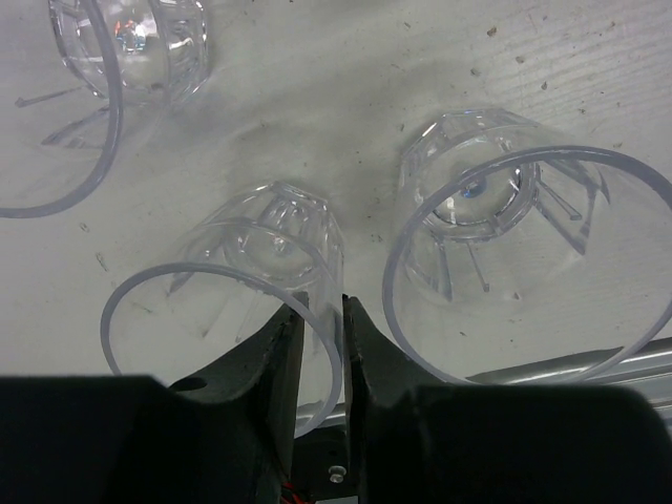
Depth reading at the point at (518, 151)? Tell me briefly.
About 183 millimetres from the camera.
How far away from the viewer does the point at (361, 289) sit? Tell me briefly.
228 millimetres or so.
Need the closer of the point at (429, 238) and the point at (510, 359) to the camera. Tell me briefly.
The point at (429, 238) is closer to the camera.
What's the z-distance of the point at (128, 338) from the camera? Tell me briefly.
Depth: 258 millimetres.
Give me the depth of the point at (366, 308). Tell me briefly.
Estimated at 234 millimetres.
